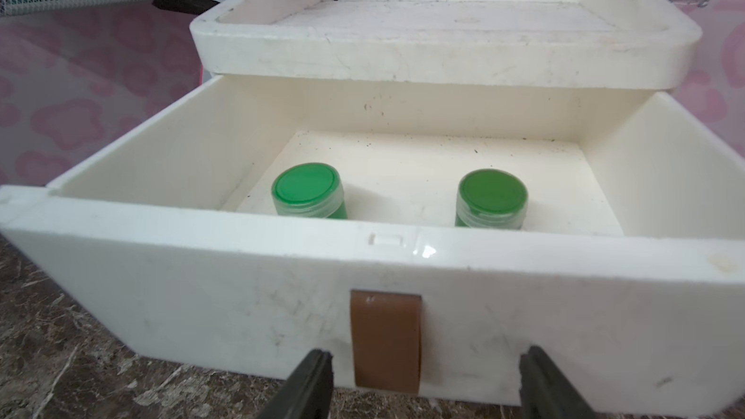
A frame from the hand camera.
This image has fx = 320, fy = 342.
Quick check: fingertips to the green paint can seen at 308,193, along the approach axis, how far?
Ignoring sideways offset, the green paint can seen at 308,193 is ahead of the fingertips along the tool axis by 0.072 m.
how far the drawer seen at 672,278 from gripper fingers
The separation between the fingertips and the drawer seen at 672,278 measures 0.070 m.
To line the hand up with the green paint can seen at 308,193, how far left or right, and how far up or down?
To aim the arm at the green paint can seen at 308,193, jog it 0.055 m to the left and 0.017 m up.
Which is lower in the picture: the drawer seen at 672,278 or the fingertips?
In the picture, the fingertips appear lower than the drawer seen at 672,278.
